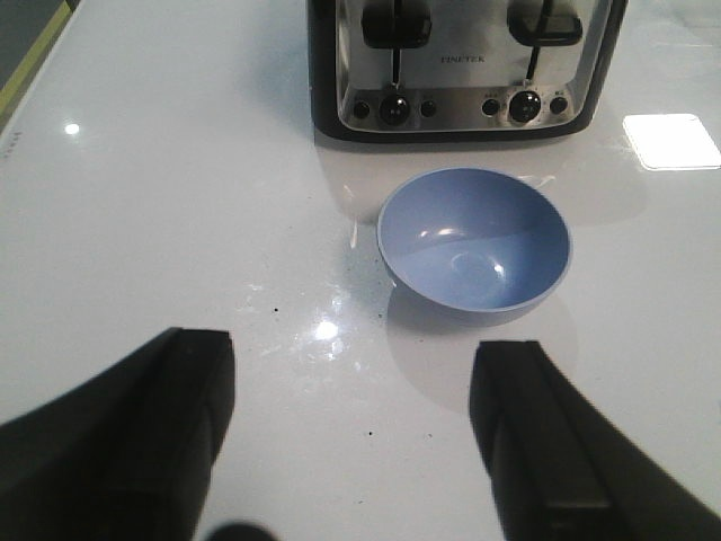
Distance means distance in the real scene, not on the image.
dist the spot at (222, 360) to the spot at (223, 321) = 31 centimeters
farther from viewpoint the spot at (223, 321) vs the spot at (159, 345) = The spot at (223, 321)
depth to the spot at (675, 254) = 44 centimeters
